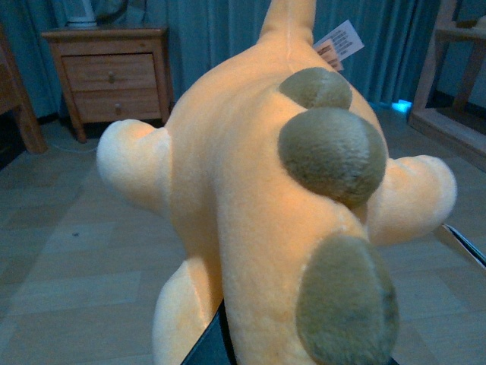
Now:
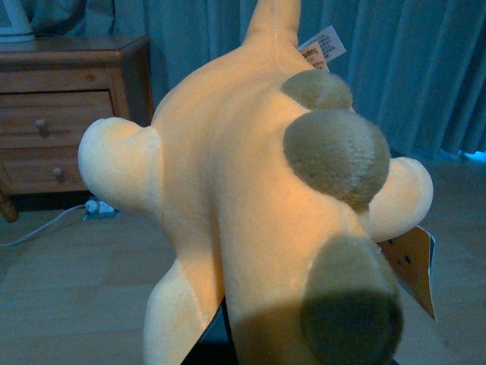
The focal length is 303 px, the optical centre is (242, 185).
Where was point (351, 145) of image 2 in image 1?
moved
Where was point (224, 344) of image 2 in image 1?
on the gripper
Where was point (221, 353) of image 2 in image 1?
on the gripper
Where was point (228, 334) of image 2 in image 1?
on the gripper
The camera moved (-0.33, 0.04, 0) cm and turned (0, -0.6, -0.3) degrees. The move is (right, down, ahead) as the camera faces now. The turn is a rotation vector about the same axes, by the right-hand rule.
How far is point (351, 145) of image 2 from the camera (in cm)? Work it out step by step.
Match in image 1: it moved, so can't triangulate
Estimated depth ≈ 5.5 cm
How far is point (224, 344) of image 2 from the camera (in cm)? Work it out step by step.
Match in image 1: it moves with the camera, so can't triangulate
Estimated depth ≈ 6.3 cm
